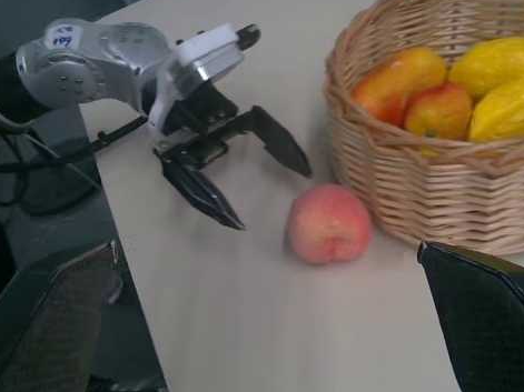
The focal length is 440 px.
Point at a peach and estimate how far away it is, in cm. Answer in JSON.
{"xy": [330, 223], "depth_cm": 30.0}
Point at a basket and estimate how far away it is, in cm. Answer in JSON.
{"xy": [466, 194], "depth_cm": 26.2}
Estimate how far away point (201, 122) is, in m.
0.330
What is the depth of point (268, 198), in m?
0.376
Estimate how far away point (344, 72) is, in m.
0.325
